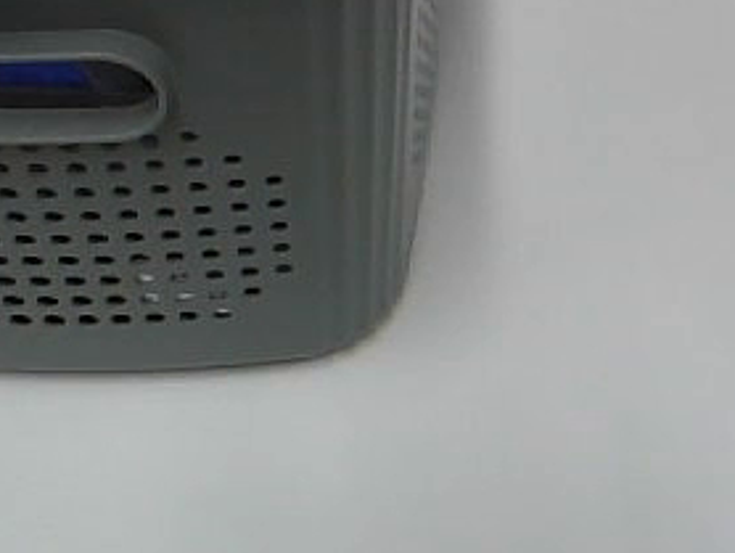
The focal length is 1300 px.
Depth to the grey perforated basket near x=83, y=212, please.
~36.2 centimeters

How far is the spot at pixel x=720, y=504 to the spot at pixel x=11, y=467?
~22.0 centimeters

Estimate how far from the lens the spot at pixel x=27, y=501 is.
~40.9 centimeters

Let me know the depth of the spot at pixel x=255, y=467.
~41.4 centimeters

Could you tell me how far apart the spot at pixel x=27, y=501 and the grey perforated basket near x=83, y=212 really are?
~10.2 centimeters

